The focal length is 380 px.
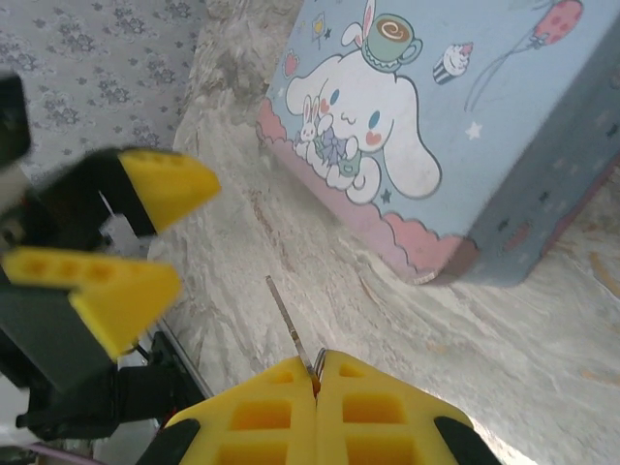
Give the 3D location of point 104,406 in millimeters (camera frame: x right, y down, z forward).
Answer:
(-214, 179, 386)

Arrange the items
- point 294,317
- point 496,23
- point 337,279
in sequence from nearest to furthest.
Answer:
point 496,23
point 337,279
point 294,317

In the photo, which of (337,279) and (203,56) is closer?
(337,279)

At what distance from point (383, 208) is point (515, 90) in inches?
2.44

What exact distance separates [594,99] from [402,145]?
0.063 metres

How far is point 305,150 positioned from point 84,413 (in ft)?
1.168

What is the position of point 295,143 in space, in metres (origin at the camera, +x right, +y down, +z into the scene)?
(-0.009, -0.050, 0.212)

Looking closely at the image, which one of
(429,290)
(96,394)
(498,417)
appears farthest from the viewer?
(96,394)

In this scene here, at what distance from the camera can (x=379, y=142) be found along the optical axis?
6.37 inches

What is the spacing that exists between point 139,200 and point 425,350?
0.202 m

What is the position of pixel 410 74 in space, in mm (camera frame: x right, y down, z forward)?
(40, -65, 153)

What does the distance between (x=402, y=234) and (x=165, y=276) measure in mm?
97

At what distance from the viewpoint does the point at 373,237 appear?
15.7 cm

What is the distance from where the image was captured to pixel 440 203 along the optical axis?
0.134m

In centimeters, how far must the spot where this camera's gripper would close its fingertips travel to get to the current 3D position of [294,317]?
22.2

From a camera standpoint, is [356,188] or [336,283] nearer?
[356,188]

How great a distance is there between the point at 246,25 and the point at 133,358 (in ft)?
1.682

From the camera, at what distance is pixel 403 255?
14.4 cm

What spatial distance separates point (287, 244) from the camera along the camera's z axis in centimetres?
33.5

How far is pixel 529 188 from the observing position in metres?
0.129

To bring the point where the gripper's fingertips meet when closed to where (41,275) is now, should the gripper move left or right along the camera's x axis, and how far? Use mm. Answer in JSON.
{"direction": "left", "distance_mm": 104}

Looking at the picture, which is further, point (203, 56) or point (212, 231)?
point (203, 56)

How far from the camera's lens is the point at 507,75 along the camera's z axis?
0.121m

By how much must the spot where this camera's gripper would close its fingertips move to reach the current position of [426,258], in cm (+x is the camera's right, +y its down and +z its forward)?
(4.0, -2.6, 4.3)

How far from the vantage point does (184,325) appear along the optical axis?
488mm

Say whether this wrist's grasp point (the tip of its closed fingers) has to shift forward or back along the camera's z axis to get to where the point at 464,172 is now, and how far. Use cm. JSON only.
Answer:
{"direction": "forward", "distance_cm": 3.5}

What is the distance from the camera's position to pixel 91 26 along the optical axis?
1.934ft
